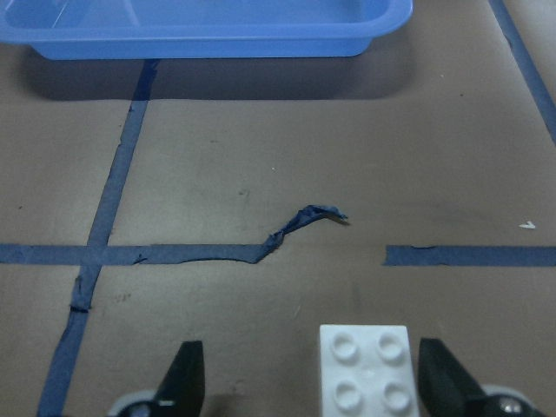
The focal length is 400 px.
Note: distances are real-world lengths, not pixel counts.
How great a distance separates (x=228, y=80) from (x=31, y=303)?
0.164m

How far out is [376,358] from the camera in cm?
14.4

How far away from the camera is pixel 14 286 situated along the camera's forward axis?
184 mm

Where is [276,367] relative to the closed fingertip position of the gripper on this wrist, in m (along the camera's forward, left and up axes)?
(0.002, 0.013, -0.006)

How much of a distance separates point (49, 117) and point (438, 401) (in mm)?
249

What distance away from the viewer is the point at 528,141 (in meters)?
0.221

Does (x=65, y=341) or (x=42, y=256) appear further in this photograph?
(x=42, y=256)

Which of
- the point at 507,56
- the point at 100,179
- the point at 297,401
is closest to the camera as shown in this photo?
the point at 297,401

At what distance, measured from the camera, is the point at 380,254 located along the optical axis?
18.7 cm

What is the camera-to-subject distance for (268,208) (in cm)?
20.3

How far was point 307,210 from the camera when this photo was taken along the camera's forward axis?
200 millimetres

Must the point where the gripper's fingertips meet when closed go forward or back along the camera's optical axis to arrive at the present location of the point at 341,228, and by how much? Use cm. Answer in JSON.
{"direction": "forward", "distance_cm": 3.5}

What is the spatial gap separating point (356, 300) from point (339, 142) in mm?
91

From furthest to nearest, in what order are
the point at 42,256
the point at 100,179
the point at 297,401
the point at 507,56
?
the point at 507,56 → the point at 100,179 → the point at 42,256 → the point at 297,401

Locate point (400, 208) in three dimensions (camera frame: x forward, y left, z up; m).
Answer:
(0.200, -0.060, 0.000)

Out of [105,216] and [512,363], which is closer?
[512,363]

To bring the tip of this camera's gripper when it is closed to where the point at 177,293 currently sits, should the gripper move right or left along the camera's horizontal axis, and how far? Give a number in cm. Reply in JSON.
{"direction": "left", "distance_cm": 5.7}

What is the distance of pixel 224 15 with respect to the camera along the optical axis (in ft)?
0.966

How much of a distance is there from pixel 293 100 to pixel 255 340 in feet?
0.470

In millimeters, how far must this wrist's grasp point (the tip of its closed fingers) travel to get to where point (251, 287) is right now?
39

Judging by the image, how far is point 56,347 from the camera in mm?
168

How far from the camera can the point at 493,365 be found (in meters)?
0.160

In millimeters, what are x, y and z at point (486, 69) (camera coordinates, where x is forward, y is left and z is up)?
(254, -131, 87)

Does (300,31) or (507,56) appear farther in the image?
(507,56)

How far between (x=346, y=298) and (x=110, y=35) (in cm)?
19.1

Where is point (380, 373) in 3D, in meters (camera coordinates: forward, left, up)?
(0.142, -0.035, -0.058)

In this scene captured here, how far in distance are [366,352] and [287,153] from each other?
115mm
